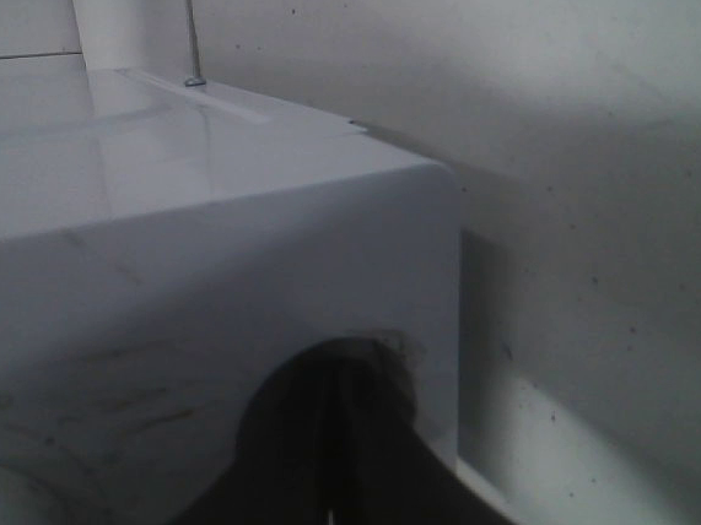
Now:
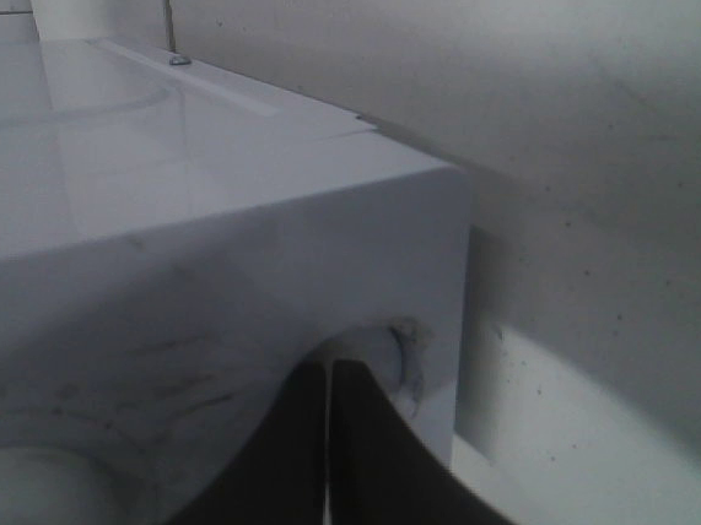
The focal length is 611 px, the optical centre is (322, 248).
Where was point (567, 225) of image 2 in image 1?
[572, 227]
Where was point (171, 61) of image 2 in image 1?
[186, 83]
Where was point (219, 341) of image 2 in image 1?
[173, 351]
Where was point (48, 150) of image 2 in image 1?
[24, 158]
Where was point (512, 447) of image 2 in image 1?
[527, 480]
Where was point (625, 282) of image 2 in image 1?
[636, 289]
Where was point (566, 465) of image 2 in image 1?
[584, 502]
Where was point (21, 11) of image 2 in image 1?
[72, 52]
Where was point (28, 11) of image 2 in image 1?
[79, 52]
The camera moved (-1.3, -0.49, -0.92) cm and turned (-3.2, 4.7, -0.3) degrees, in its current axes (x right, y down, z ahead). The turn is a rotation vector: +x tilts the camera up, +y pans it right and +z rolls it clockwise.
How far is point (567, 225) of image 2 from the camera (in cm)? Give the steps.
In image 1: (572, 227)
Lens distortion: small
Corrected for the turn = (572, 227) rotated by (3.2, -4.7, 0.3) degrees = (516, 195)
Shift in x = 516 - 567 = -51 px
Pixels from centre = 516 - 322 = 194 px
Depth = (focal length * move right - pixels from centre * move ahead) / shift = (611 * (-1.3) - 194 * (-0.92)) / (-51) = (-794.3 - (-178.48)) / (-51) = -615.82 / (-51) = 12.1 cm
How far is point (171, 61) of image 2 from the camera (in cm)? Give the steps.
In image 1: (186, 83)
Lens distortion: small
Corrected for the turn = (186, 83) rotated by (3.2, -4.7, 0.3) degrees = (130, 41)
Shift in x = 130 - 171 = -41 px
Pixels from centre = 130 - 322 = -192 px
Depth = (focal length * move right - pixels from centre * move ahead) / shift = (611 * (-1.3) - (-192) * (-0.92)) / (-41) = (-794.3 - 176.64) / (-41) = -970.94 / (-41) = 23.7 cm
